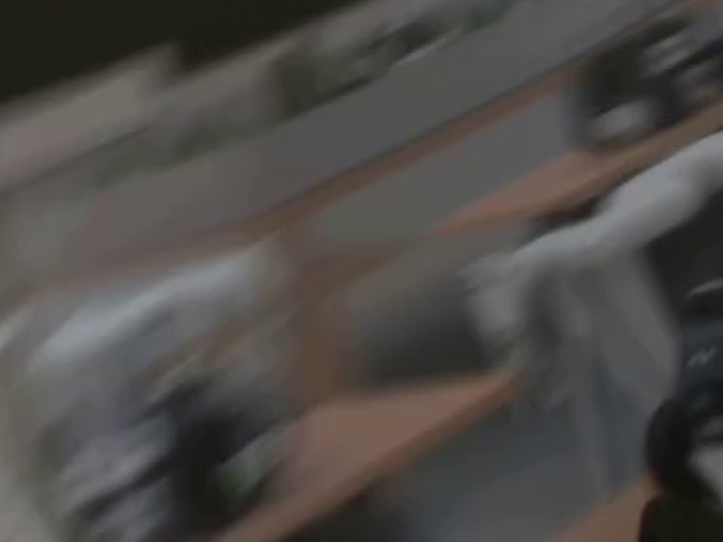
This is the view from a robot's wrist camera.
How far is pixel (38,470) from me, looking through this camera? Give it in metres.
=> The distance from the camera to pixel (38,470) is 0.219 metres.
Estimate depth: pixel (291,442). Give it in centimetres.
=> From the viewpoint of this photo, pixel (291,442) is 24.4 centimetres away.
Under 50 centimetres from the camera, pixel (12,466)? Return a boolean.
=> true
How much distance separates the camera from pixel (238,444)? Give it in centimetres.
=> Pixel (238,444) has a depth from the camera of 23.8 centimetres.
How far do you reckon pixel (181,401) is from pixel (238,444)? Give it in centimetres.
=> Pixel (238,444) lies at a distance from pixel (181,401) of about 1.5 centimetres.
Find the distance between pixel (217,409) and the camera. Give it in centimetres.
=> Pixel (217,409) lies at roughly 23.9 centimetres from the camera.
